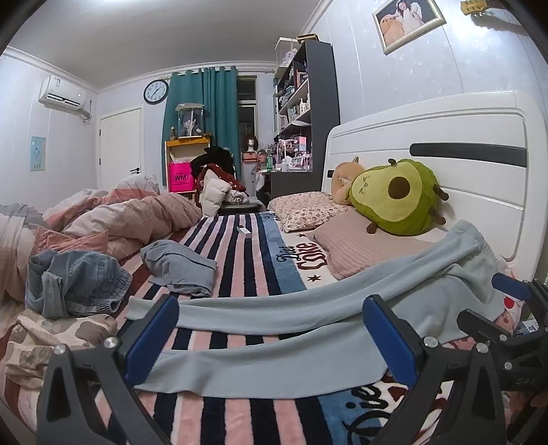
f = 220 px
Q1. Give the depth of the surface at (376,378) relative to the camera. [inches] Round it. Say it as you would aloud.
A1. nine inches

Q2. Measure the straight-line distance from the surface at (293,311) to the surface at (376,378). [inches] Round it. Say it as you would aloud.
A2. nine inches

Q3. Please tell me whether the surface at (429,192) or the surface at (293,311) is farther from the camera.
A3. the surface at (429,192)

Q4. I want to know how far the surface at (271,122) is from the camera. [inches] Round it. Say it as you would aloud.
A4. one hundred eighteen inches

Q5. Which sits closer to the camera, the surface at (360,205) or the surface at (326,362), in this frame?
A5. the surface at (326,362)

